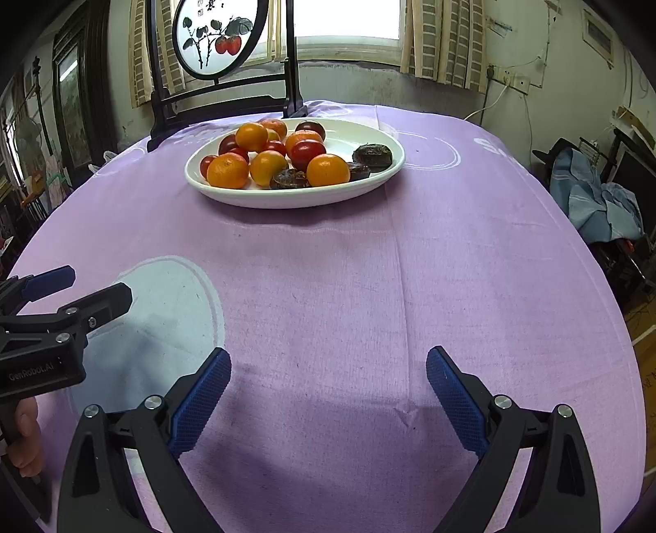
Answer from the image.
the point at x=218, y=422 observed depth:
0.106 metres.
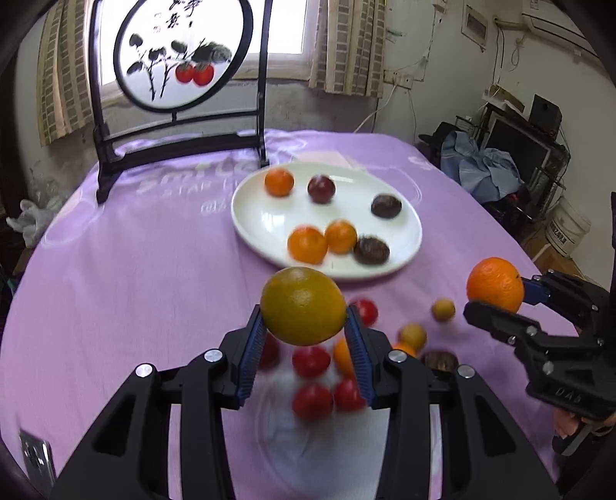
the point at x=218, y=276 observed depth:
0.242 metres.
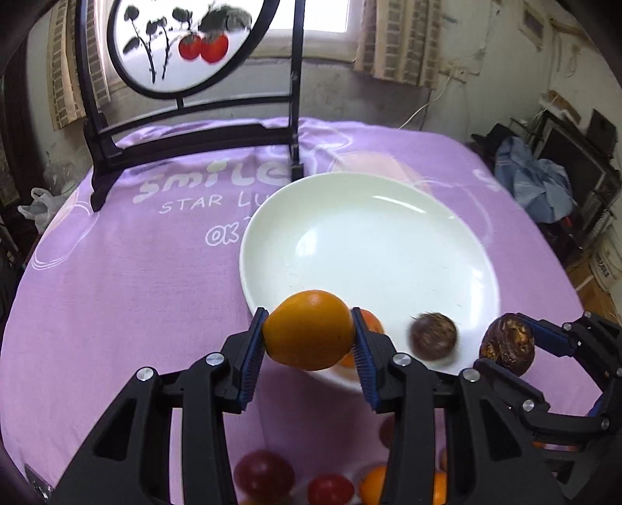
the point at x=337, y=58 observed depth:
0.674 metres.
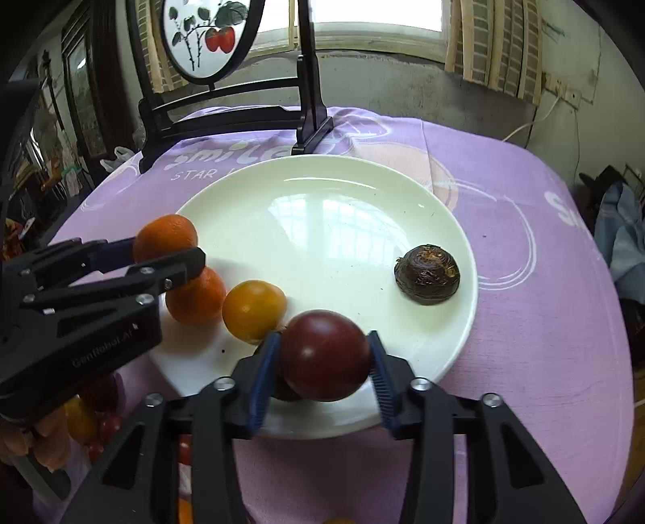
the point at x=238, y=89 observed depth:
0.283 metres.
